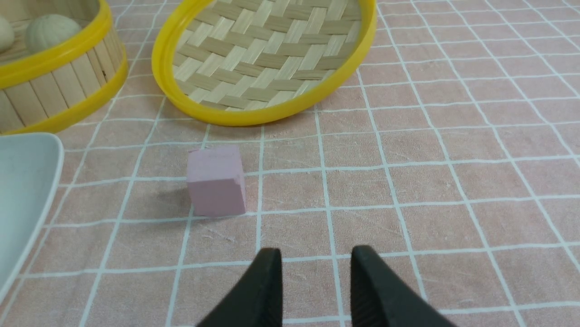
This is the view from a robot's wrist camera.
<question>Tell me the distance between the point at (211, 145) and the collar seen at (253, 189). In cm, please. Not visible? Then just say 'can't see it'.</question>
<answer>can't see it</answer>
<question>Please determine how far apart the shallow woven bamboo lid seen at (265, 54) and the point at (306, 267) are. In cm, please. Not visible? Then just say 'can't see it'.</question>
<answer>~24.0 centimetres</answer>
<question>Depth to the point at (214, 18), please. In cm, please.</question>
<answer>~44.9 centimetres</answer>
